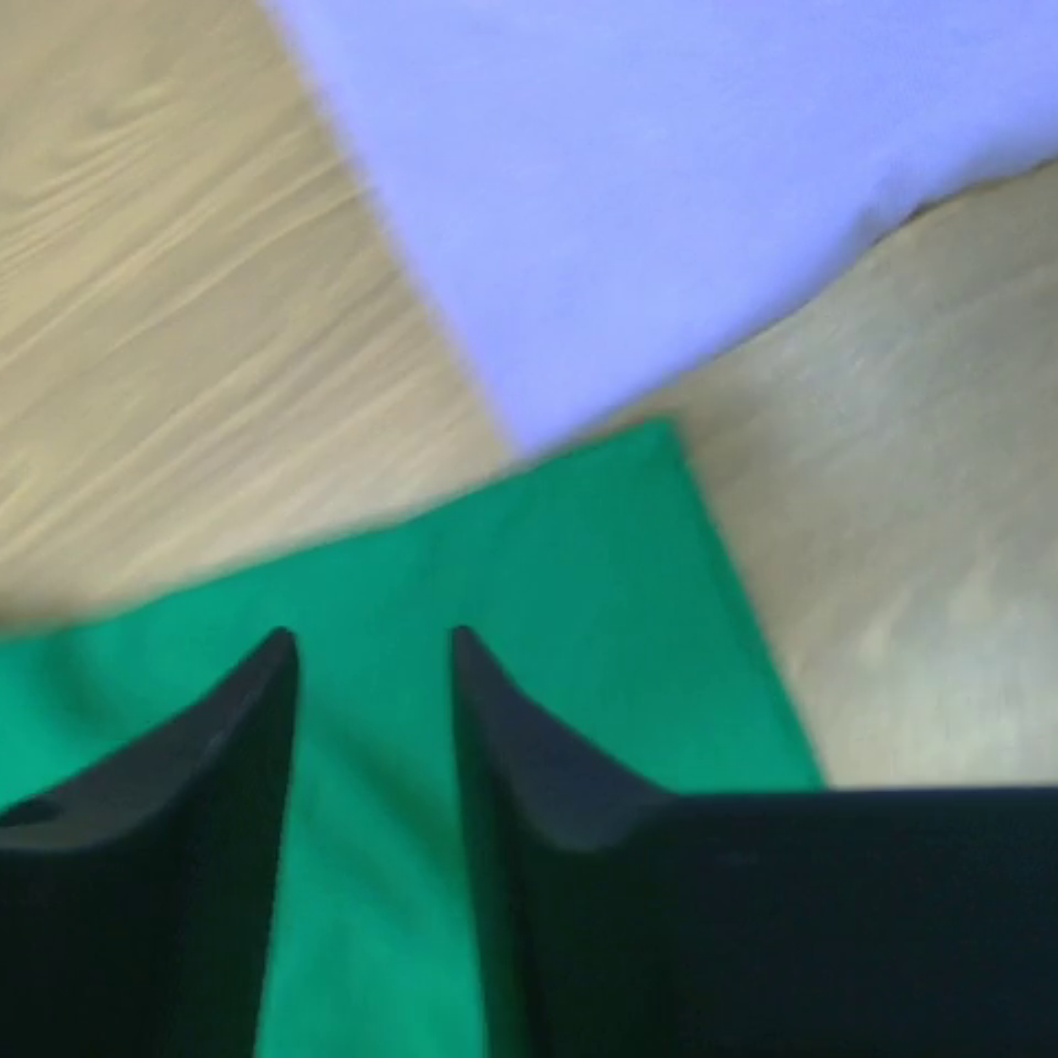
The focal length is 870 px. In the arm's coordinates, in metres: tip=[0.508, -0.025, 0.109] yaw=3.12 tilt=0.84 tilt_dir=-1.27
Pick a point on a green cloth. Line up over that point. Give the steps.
Green cloth: pixel (585, 563)
Going straight down, the gripper lands at: (498, 578)
Gap right in the picture ≈ 0.023 m
Gap up in the picture ≈ 0.004 m
Picture right, in the arm's axes = (cos(yaw), sin(yaw)) = (cos(3.12), sin(3.12)) = (-1.000, 0.022)
Picture up, in the arm's axes = (-sin(yaw), cos(yaw)) = (-0.022, -1.000)
Move = gap right × picture right + gap up × picture up = 0.023 × (-1.000, 0.022) + 0.004 × (-0.022, -1.000) = (-0.023, -0.003) m
Goal = tip + move = (0.508, -0.025) + (-0.023, -0.003) = (0.485, -0.028) m
Distance to move = √((-0.023)² + (-0.003)²) = 0.023 m
Lined up to begin with (within 0.02 m)? 0.023 ≥ 0.02, so no
